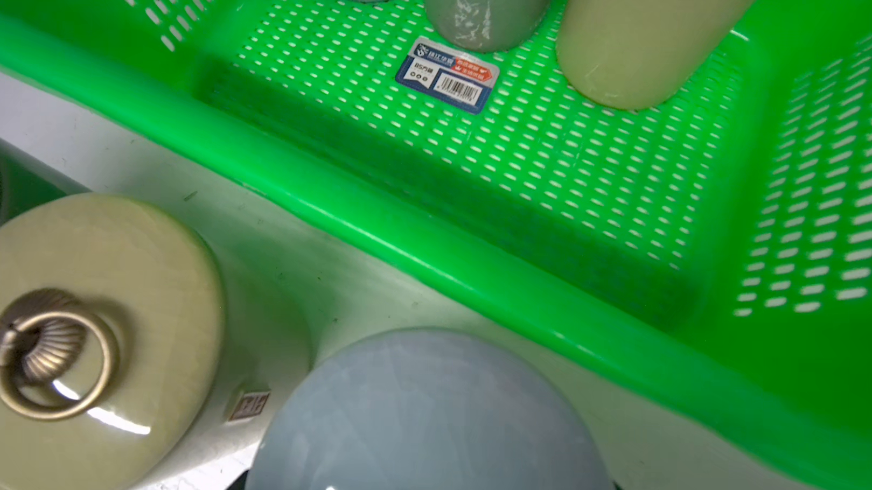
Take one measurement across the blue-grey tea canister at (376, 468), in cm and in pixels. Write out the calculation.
Physical size ≈ 7.2 cm
Edges: (252, 468), (605, 468)
Size in pixels = 605 − 252 = 353 px
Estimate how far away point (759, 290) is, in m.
0.161
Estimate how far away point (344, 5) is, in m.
0.229
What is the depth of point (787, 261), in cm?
15.4
